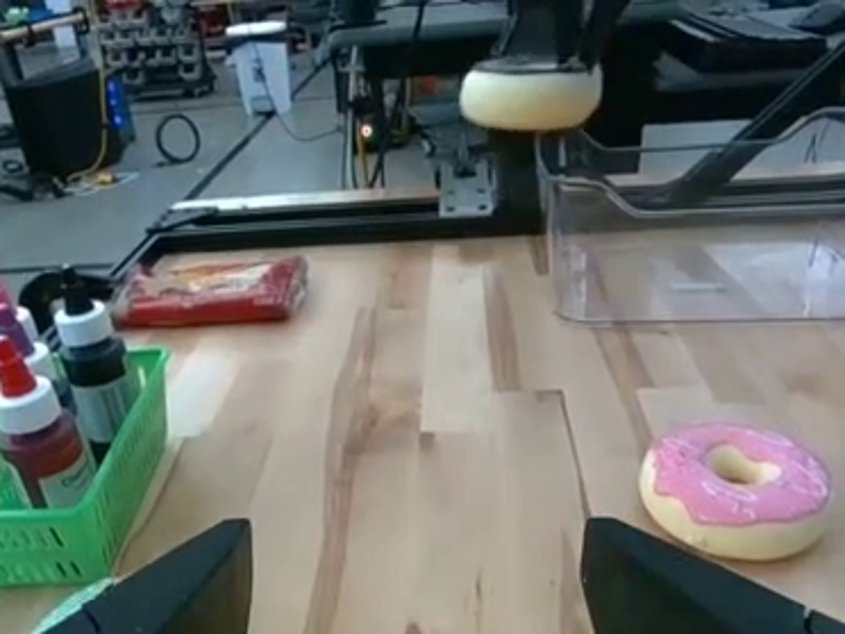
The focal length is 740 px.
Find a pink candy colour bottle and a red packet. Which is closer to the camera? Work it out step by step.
Pink candy colour bottle: at (39, 441), depth ≈ 32.1 cm
Red packet: at (246, 292), depth ≈ 58.9 cm
Compare the depths: 32.1 < 58.9
Answer: pink candy colour bottle
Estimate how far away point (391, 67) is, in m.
0.994
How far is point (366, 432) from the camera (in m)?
0.441
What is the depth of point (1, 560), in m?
0.334
